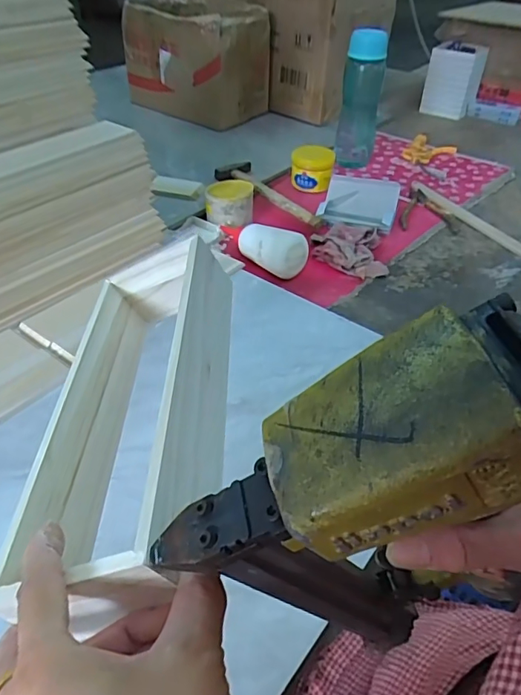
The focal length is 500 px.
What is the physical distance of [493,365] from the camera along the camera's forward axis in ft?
0.51

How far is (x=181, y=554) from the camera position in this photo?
0.20 m

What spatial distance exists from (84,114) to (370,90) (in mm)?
621

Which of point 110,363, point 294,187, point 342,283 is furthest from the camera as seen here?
point 294,187

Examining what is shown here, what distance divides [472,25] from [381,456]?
1.47 m

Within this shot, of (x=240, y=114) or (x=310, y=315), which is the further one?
(x=240, y=114)

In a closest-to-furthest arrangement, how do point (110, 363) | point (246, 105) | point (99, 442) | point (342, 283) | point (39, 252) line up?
point (99, 442) < point (110, 363) < point (39, 252) < point (342, 283) < point (246, 105)

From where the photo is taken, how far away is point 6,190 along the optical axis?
1.750 feet

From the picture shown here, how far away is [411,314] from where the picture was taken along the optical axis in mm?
667

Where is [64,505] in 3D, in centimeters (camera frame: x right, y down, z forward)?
(-11.9, 9.5, 30.3)

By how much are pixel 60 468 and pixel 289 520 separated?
197mm

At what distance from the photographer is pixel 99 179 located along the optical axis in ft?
2.02

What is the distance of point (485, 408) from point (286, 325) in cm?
46.2

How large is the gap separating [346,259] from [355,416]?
57.7 centimetres

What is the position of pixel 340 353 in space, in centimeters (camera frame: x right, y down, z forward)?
(9.1, 0.7, 57.2)

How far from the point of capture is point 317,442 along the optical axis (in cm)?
17.7

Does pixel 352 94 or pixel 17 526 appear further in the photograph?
pixel 352 94

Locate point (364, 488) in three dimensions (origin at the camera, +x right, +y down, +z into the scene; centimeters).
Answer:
(3.3, 4.5, 16.1)

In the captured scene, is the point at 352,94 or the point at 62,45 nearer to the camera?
the point at 62,45

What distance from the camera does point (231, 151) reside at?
108.1cm

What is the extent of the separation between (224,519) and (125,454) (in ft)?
0.92

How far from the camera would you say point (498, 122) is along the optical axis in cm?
128.4

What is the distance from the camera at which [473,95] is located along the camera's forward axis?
1.30 m
